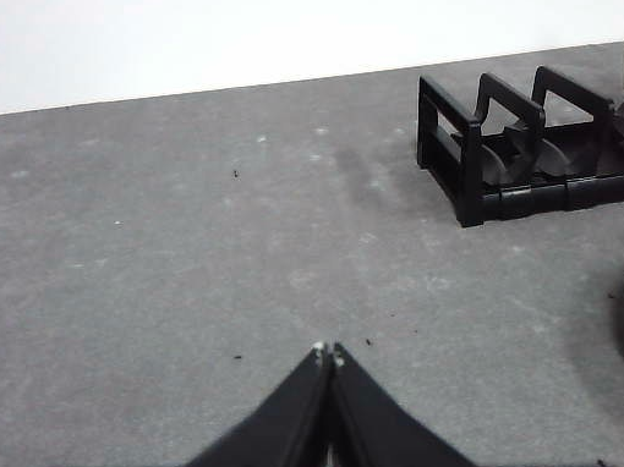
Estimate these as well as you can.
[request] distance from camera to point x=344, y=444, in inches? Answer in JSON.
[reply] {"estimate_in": 3.8}
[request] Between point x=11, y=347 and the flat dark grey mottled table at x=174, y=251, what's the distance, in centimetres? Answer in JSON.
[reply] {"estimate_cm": 12.0}
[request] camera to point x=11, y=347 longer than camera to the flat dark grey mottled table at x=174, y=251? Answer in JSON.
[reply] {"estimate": false}
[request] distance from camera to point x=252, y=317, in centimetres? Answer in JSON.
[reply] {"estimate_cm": 33.5}
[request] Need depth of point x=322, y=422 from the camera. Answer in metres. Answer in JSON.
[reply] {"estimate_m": 0.108}
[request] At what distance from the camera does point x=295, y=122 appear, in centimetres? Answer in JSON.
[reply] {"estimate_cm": 61.1}
